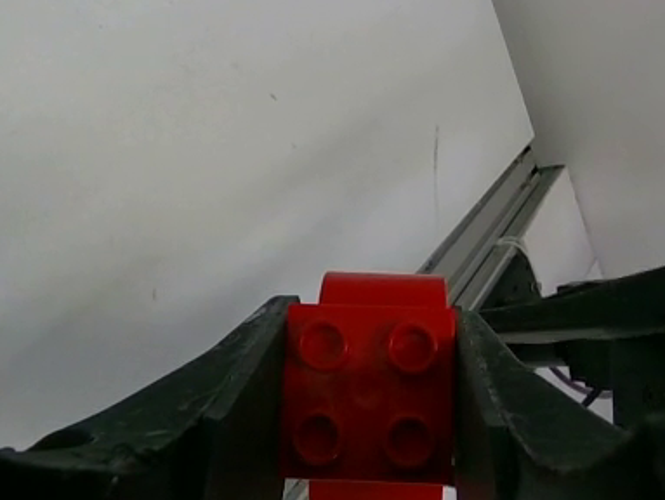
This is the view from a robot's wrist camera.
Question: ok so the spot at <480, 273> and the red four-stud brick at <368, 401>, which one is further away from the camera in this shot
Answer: The spot at <480, 273>.

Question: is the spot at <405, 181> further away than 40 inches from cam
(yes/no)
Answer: No.

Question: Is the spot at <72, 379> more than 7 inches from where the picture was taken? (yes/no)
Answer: Yes.

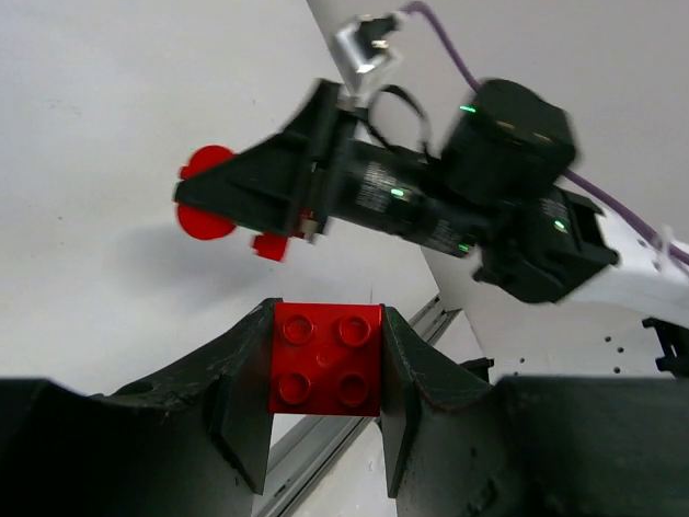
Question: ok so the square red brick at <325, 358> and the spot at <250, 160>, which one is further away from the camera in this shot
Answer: The spot at <250, 160>.

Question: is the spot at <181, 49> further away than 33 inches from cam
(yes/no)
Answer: No.

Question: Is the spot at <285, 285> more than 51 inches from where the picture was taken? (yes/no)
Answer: No.

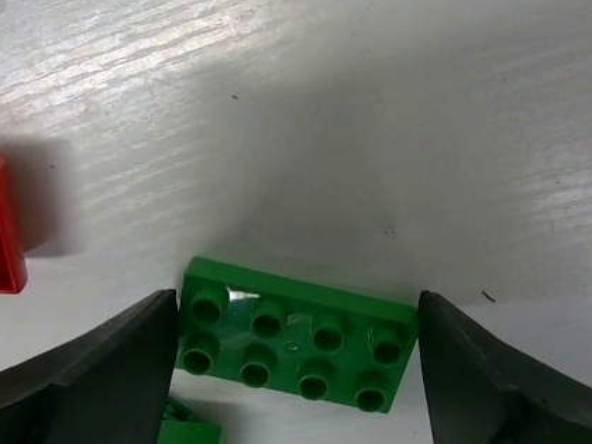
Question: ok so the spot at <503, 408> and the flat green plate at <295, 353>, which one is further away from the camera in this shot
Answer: The flat green plate at <295, 353>.

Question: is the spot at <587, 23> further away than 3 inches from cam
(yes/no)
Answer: Yes.

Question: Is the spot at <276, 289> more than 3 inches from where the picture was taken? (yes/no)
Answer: Yes.

